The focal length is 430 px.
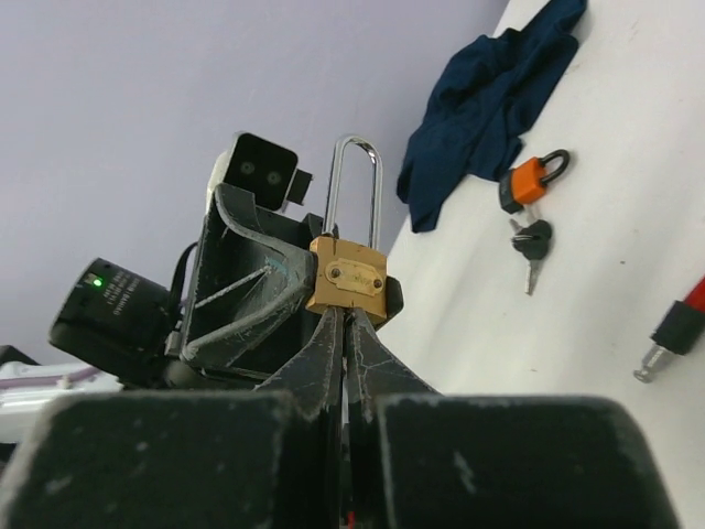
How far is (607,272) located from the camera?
0.976ft

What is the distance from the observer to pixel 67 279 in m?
0.674

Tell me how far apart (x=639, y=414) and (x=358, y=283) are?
0.652 feet

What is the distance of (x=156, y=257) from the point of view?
699mm

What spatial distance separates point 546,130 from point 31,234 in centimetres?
72.8

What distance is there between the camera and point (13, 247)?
65.0 centimetres

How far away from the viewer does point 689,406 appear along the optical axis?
0.218m

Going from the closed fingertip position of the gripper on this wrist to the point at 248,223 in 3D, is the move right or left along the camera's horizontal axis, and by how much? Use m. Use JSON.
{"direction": "left", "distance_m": 0.049}

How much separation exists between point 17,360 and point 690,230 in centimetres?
55.6

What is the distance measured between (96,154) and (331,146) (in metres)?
0.362

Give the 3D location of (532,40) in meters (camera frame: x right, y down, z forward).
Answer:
(0.220, -0.275, 0.520)

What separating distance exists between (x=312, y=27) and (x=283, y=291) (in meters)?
0.655

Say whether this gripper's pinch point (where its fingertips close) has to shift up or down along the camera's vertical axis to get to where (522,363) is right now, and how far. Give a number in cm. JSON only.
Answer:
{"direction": "down", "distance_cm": 6.0}

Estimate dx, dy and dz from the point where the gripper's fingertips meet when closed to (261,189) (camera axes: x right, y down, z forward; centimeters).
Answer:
(-5.6, -6.6, 12.4)

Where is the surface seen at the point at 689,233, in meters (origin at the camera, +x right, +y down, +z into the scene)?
(0.202, -0.020, 0.255)

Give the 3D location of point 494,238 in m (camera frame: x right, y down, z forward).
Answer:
(0.148, -0.028, 0.447)

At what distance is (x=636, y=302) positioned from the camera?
268mm

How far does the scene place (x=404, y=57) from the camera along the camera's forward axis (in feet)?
2.341

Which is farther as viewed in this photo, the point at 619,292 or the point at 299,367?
the point at 619,292

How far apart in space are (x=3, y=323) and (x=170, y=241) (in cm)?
28.5

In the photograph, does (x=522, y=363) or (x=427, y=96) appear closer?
(x=522, y=363)

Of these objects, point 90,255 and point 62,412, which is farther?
point 90,255

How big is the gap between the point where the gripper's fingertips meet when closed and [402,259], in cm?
51.2

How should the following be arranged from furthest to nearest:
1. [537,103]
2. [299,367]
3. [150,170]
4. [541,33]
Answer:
[150,170]
[541,33]
[537,103]
[299,367]

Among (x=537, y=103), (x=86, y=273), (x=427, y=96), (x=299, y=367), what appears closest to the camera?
(x=299, y=367)

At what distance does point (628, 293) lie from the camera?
276 millimetres

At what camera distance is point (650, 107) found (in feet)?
1.056
